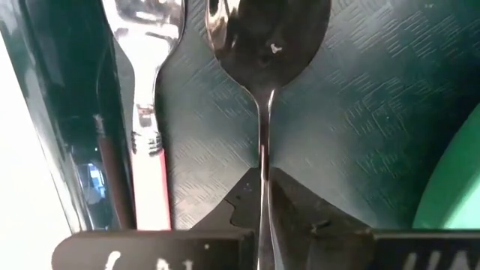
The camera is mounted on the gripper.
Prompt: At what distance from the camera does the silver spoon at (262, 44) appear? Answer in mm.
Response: 86 mm

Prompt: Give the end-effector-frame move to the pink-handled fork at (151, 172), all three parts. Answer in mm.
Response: left by 51 mm, up by 3 mm and forward by 2 mm

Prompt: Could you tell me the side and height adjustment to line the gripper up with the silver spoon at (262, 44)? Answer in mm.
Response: left by 3 mm and up by 57 mm

